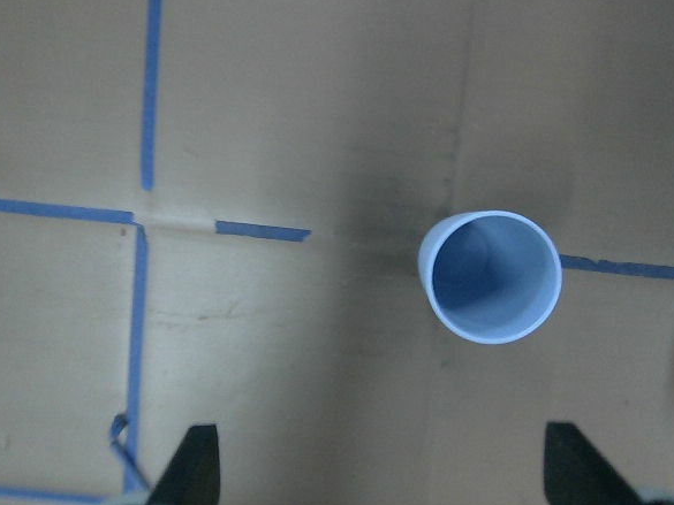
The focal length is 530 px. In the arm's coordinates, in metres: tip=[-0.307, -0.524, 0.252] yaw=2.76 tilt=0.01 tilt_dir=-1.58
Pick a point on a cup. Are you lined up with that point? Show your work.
Cup: pixel (490, 264)
Spot straight below the gripper: (360, 279)
Offset right in the image ≈ 0.098 m
Offset up in the image ≈ 0.013 m
Image right, in the arm's axes = (cos(yaw), sin(yaw)) = (cos(2.76), sin(2.76)) = (-0.928, 0.372)
Image up, in the arm's axes = (-sin(yaw), cos(yaw)) = (-0.372, -0.928)
Move = offset right * image right + offset up * image up = 0.098 * (-0.928, 0.372) + 0.013 * (-0.372, -0.928) = (-0.096, 0.024) m
Target = tip + move = (-0.307, -0.524) + (-0.096, 0.024) = (-0.403, -0.500) m
Distance to move = sqrt((-0.096)^2 + 0.024^2) = 0.099 m
Lined up (within 0.02 m)? 0.099 >= 0.02, so no
